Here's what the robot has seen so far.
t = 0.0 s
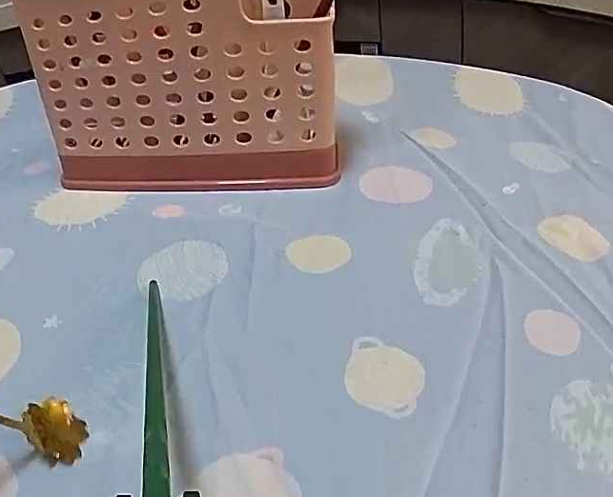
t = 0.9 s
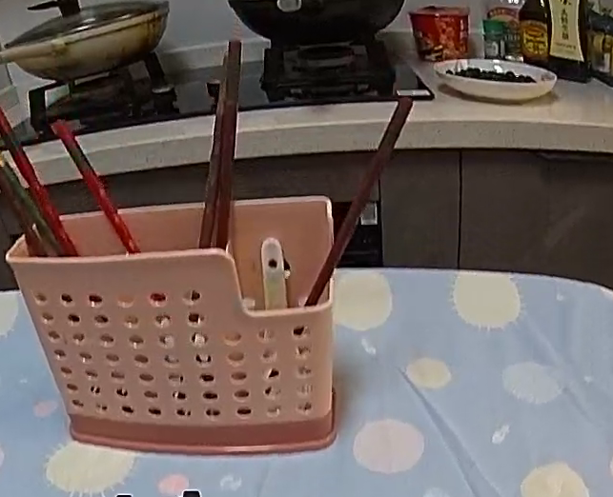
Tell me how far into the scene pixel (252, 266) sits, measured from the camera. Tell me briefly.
About 36.7 cm.
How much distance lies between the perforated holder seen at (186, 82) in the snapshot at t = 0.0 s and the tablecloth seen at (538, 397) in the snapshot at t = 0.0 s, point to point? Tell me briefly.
Estimated: 24.5 cm.
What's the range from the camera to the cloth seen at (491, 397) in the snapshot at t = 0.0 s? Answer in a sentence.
It's about 23.2 cm away.
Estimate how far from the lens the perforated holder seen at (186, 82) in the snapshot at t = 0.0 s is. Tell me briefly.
32.8 cm or so.
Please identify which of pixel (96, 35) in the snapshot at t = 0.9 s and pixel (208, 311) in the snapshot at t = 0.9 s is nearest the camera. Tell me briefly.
Closer: pixel (208, 311) in the snapshot at t = 0.9 s
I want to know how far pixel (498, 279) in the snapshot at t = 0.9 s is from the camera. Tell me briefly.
Around 50.1 cm.
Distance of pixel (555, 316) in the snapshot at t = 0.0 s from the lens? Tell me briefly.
Maybe 27.2 cm.
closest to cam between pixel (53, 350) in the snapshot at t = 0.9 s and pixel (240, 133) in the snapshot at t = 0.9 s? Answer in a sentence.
Pretty sure it's pixel (53, 350) in the snapshot at t = 0.9 s.
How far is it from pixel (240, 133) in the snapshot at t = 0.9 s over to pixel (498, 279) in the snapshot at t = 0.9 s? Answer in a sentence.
The distance is about 43.5 cm.
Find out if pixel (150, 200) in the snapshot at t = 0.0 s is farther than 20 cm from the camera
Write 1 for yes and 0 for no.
1
